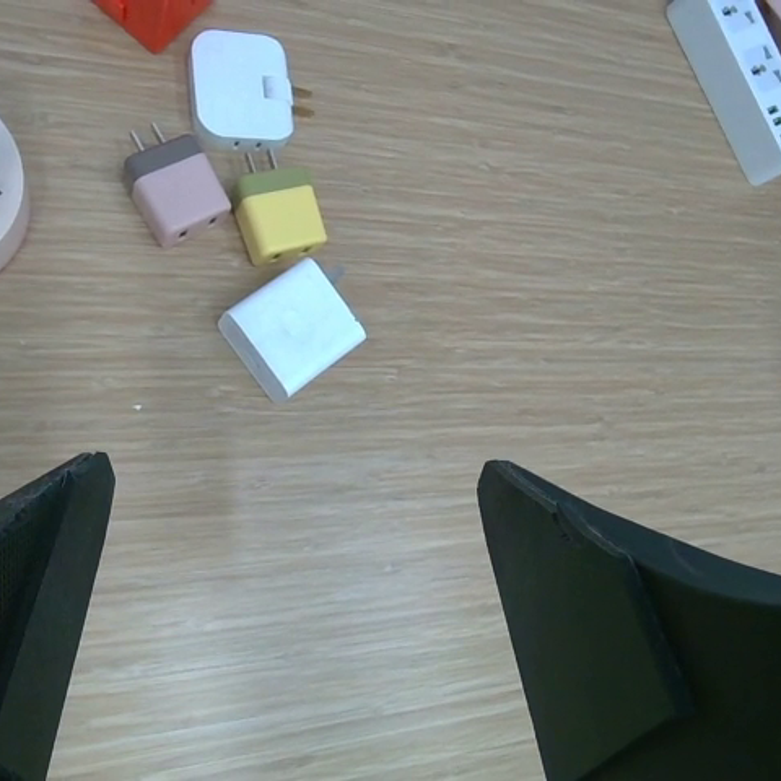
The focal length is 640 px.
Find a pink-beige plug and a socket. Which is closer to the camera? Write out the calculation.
Pink-beige plug: pixel (179, 196), depth ~ 32.2 cm
Socket: pixel (724, 39), depth ~ 46.6 cm
Depths: 32.2 < 46.6
Closer to the camera: pink-beige plug
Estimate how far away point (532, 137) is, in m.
0.43
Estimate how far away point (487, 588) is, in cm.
37.0
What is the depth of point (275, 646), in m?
0.33
